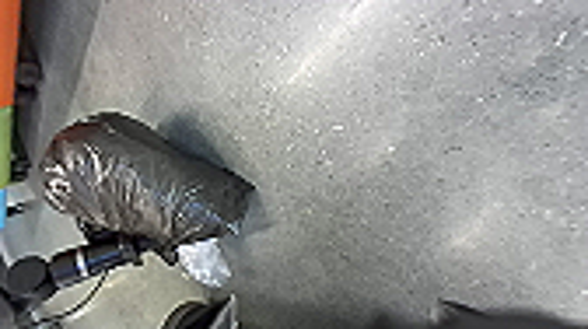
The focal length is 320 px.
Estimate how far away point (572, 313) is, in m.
0.304
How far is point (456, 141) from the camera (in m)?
0.324
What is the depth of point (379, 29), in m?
0.339
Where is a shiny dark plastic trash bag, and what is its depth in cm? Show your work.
Position in the image: (138, 190)
Edge pixels: (50, 150), (242, 214)
Apparent size = √((242 - 50)² + (214 - 150)²) = 202 px
Physical size ≈ 29.2 cm
Depth = focal length × physical size / apparent size = 320 × 29.2 / 202 = 46.3 cm
